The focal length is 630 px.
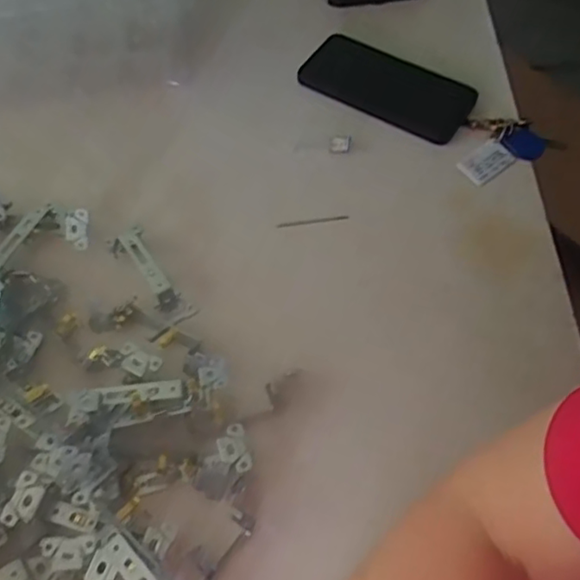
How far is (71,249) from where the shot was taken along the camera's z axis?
51.9cm

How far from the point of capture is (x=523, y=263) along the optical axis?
50.6 centimetres

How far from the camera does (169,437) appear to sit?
0.435 metres

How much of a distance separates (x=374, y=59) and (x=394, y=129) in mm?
96

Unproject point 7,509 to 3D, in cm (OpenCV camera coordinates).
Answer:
(-17.6, 13.7, 39.0)

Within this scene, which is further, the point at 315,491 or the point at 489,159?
the point at 489,159

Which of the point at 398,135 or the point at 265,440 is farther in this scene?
the point at 398,135

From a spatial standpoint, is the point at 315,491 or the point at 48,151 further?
the point at 48,151

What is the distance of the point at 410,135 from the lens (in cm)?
58.2

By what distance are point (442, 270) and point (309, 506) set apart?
0.221 meters

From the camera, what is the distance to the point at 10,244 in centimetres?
51.2

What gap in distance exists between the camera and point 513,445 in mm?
340

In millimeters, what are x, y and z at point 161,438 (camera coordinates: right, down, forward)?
(-88, 103, 433)

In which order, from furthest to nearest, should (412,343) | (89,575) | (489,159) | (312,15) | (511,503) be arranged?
1. (312,15)
2. (489,159)
3. (412,343)
4. (89,575)
5. (511,503)

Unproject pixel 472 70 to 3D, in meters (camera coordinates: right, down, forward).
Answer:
(0.219, -0.263, 0.750)

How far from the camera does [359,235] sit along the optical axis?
1.761ft

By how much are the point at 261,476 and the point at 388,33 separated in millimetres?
471

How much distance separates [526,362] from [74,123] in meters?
0.451

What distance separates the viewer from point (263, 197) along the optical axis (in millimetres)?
542

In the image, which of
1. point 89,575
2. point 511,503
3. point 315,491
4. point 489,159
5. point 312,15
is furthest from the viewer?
point 312,15

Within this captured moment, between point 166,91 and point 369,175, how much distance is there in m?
0.221

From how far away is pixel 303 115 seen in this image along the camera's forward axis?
647 millimetres

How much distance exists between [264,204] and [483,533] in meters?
0.315
